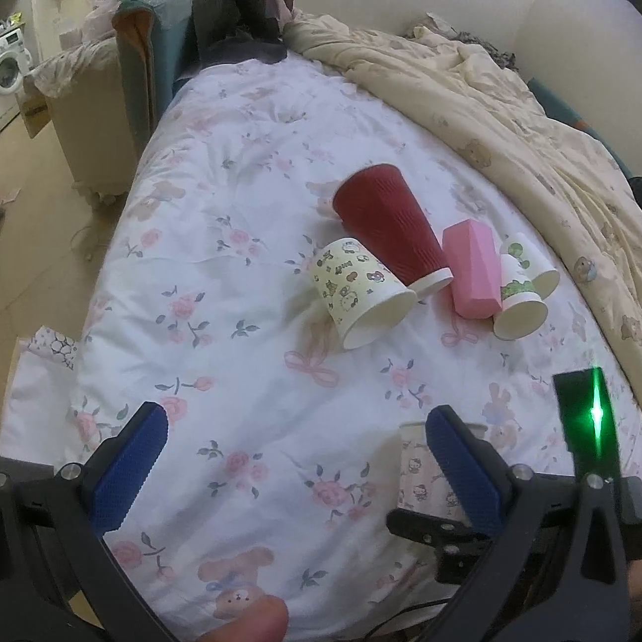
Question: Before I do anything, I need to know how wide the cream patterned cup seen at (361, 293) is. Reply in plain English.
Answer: The cream patterned cup seen at (361, 293): about 5.8 cm.

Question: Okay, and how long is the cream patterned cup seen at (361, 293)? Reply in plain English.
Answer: That's around 8.8 cm.

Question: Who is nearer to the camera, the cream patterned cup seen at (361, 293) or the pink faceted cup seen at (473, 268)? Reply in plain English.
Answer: The cream patterned cup is closer.

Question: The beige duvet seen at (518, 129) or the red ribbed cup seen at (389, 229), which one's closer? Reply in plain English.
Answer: It's the red ribbed cup.

